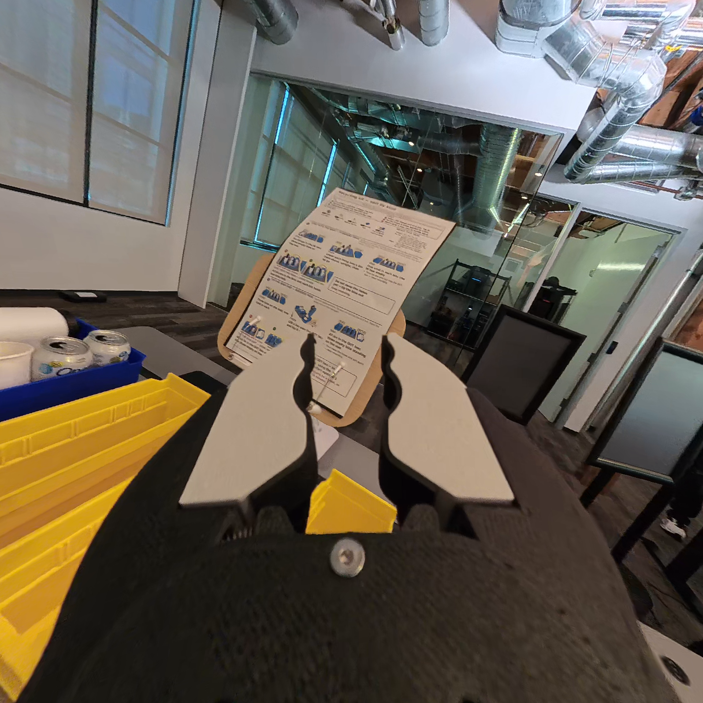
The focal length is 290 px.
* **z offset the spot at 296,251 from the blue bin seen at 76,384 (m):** 0.15
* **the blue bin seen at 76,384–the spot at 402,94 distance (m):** 3.09
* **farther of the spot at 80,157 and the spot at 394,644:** spot at 80,157
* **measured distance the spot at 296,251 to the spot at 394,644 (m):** 0.61
